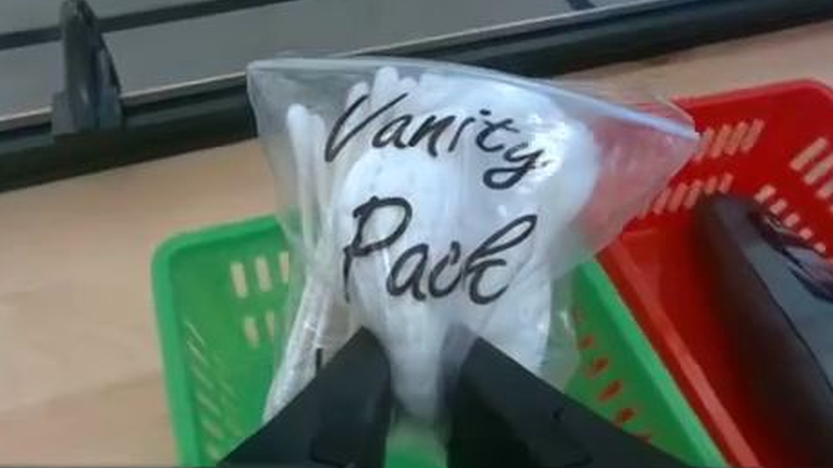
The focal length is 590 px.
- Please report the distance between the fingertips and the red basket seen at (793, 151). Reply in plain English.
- The gap between the jaw tips and the red basket seen at (793, 151) is about 183 millimeters.
